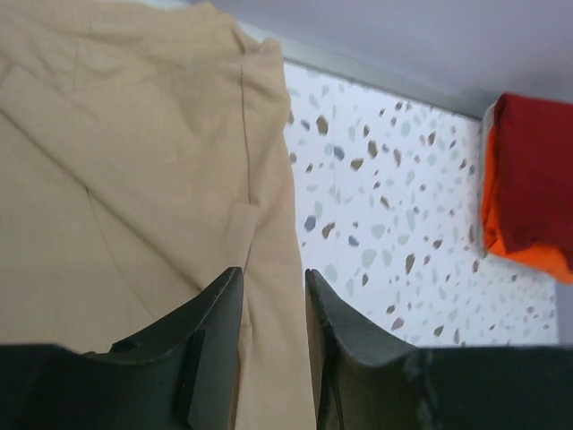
Distance from the claw tips to the long folded tan cloth t-shirt near (116, 161) is estimated at 163 mm.
